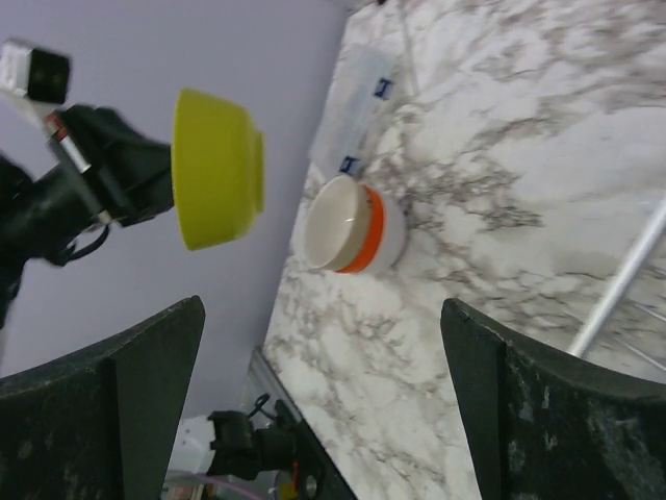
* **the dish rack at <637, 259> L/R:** right
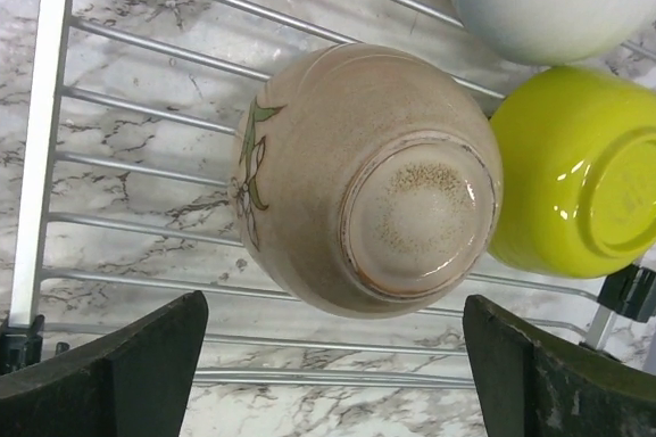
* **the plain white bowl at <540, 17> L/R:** right
